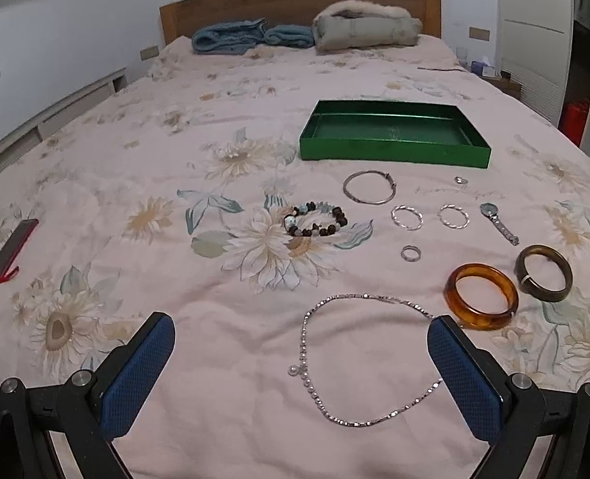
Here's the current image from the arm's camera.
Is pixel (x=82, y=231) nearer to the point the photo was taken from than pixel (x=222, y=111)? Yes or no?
yes

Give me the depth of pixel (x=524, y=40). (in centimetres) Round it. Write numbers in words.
one hundred eight centimetres

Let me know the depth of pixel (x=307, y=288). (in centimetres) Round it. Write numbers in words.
twenty-six centimetres

